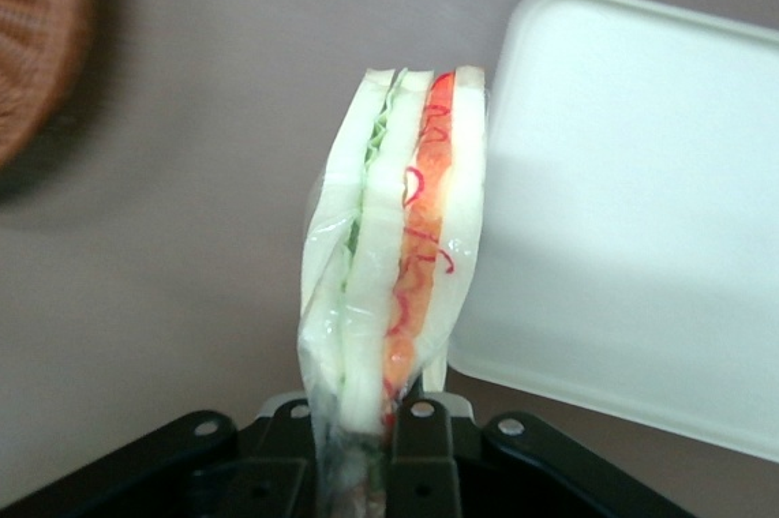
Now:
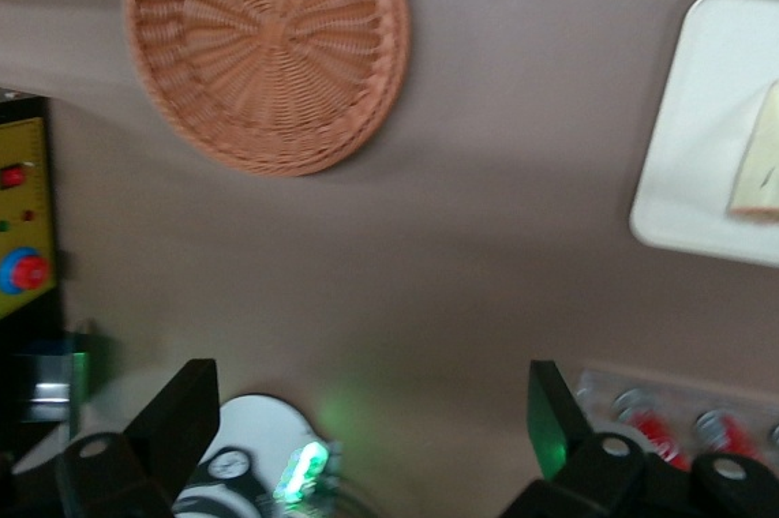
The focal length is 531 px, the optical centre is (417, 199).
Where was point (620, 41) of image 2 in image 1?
[422, 53]
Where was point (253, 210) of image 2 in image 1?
out of view
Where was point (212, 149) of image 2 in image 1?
out of view
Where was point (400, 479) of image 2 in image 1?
out of view
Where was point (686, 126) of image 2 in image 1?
[519, 191]
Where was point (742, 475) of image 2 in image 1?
on the gripper
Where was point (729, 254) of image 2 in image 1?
[582, 398]
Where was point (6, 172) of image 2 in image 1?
out of view
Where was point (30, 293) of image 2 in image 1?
out of view
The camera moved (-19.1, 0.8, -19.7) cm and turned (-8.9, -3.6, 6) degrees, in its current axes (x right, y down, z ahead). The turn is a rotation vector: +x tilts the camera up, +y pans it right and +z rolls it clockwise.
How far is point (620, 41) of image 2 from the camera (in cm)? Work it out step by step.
In image 1: (422, 53)
Lens distortion: small
Without the rotation = (422, 53) rotated by (8.9, 3.6, -6) degrees = (436, -42)
Parallax in x = 436 - 620 = -184 px
Pixels from centre = 436 - 417 = 19 px
Depth = (focal length × move right - pixels from centre × move ahead) / parallax = (531 × (-19.1) - 19 × (-19.7)) / (-184) = (-10142.1 - (-374.3)) / (-184) = -9767.8 / (-184) = 53.1 cm
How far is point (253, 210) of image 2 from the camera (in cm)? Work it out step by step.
In image 1: out of view, so can't triangulate
Depth by eye ≈ 64.1 cm
